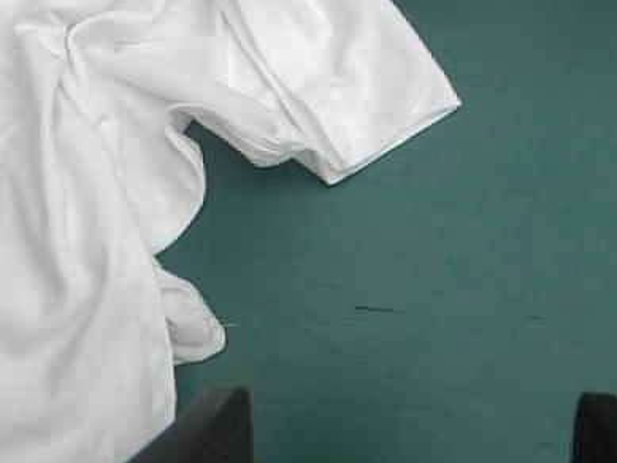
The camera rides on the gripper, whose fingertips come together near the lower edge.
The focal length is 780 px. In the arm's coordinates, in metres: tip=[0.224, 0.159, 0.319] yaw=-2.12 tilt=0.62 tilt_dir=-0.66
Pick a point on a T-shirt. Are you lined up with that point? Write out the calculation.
T-shirt: at (57, 135)
Going straight down, the gripper lands at: (357, 444)
Error right in the picture ≈ -0.131 m
Error up in the picture ≈ 0.123 m
Picture right, in the arm's axes = (cos(yaw), sin(yaw)) = (cos(-2.12), sin(-2.12)) = (-0.522, -0.853)
Picture up, in the arm's axes = (-sin(yaw), cos(yaw)) = (0.853, -0.522)
Move = error right × picture right + error up × picture up = -0.131 × (-0.522, -0.853) + 0.123 × (0.853, -0.522) = (0.173, 0.048) m
Goal = tip + move = (0.224, 0.159) + (0.173, 0.048) = (0.397, 0.207) m
Length of the move = √(0.173² + 0.048²) = 0.180 m
Lined up (within 0.02 m)? 0.180 ≥ 0.02, so no
